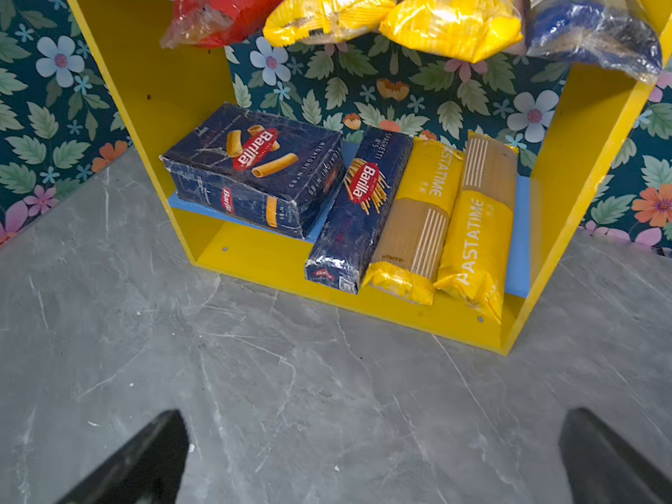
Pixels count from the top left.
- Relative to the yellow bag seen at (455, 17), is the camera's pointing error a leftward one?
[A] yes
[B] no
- [A]
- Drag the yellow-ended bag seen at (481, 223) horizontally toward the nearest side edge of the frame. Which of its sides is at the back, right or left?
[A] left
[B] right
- [A]
